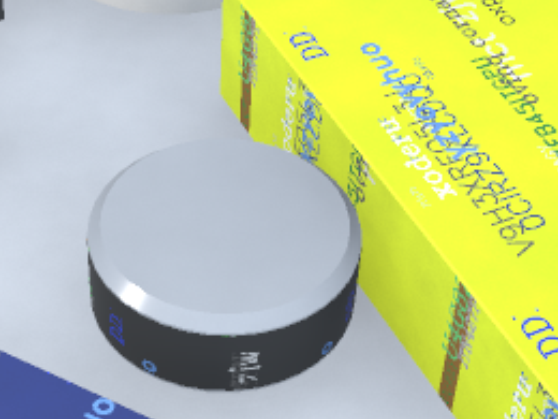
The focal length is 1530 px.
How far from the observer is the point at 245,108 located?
1.801ft

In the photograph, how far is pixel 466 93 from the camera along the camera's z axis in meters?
0.494

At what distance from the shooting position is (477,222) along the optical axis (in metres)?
0.451

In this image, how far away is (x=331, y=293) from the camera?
1.497 ft

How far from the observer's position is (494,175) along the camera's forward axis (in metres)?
0.466
